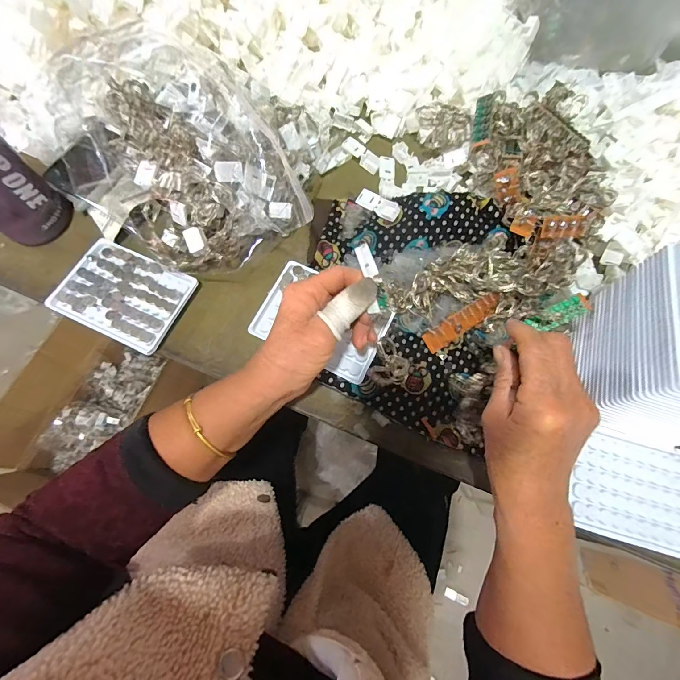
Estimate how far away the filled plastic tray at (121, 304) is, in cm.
38.8
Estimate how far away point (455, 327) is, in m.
0.373
